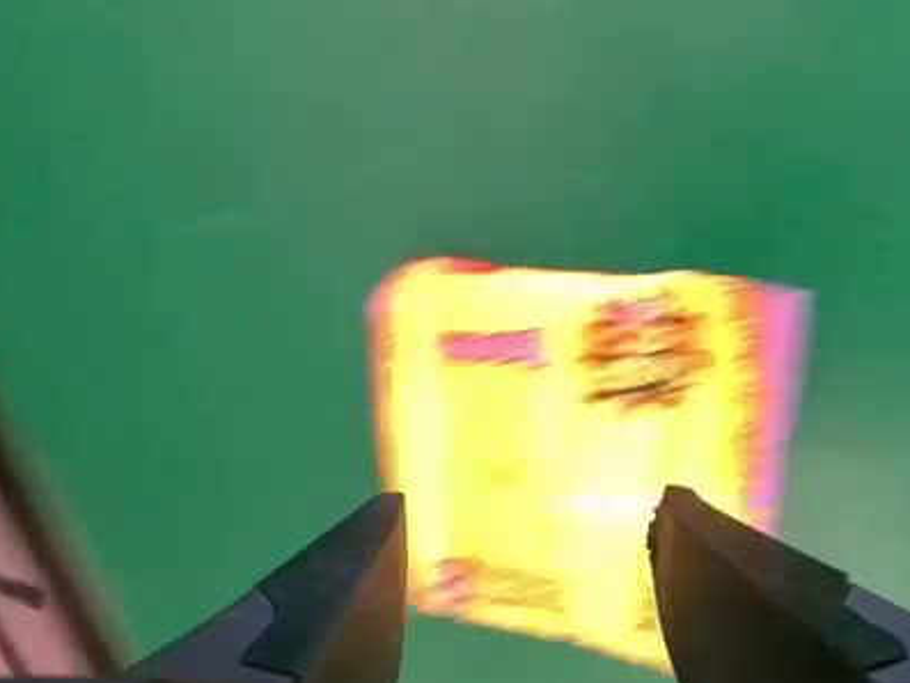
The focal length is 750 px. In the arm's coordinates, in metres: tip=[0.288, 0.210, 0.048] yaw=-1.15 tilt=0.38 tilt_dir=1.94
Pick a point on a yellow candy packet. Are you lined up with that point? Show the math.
Yellow candy packet: at (578, 390)
Going straight down, the gripper lands at: (597, 429)
Offset right in the picture ≈ -0.003 m
Offset up in the picture ≈ 0.007 m
Picture right, in the arm's axes = (cos(yaw), sin(yaw)) = (cos(-1.15), sin(-1.15)) = (0.408, -0.913)
Picture up, in the arm's axes = (-sin(yaw), cos(yaw)) = (0.913, 0.408)
Move = offset right × picture right + offset up × picture up = -0.003 × (0.408, -0.913) + 0.007 × (0.913, 0.408) = (0.005, 0.006) m
Goal = tip + move = (0.288, 0.210) + (0.005, 0.006) = (0.293, 0.216) m
Distance to move = √(0.005² + 0.006²) = 0.008 m
Lined up (within 0.02 m)? 0.008 < 0.02, so yes
